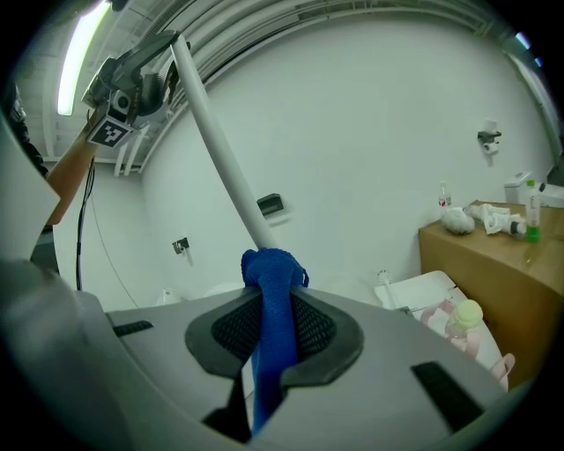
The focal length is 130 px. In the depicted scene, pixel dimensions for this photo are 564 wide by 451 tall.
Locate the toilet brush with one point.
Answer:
(213, 140)

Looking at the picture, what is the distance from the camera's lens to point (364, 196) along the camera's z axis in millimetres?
669

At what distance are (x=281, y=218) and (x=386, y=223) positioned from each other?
2.093ft

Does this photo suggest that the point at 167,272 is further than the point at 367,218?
Yes

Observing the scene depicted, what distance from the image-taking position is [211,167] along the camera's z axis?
103.2cm

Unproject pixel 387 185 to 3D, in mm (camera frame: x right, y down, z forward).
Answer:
(603, -207, 612)

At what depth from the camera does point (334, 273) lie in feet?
2.576

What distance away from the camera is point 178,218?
1.311m

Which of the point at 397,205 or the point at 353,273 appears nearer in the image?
the point at 397,205

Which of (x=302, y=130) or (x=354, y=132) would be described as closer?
(x=354, y=132)

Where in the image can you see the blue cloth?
(278, 267)

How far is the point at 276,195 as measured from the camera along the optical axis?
2.600ft

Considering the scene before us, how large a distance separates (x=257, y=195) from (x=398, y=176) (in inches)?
34.97

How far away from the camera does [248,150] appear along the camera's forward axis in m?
0.891

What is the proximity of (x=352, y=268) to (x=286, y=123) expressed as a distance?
1.026 metres

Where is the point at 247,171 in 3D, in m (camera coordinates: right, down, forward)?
(-0.236, -0.369, 0.912)

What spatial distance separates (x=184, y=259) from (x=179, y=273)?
351 mm

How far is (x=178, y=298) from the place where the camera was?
1.365 meters

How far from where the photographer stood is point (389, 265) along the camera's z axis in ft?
2.141
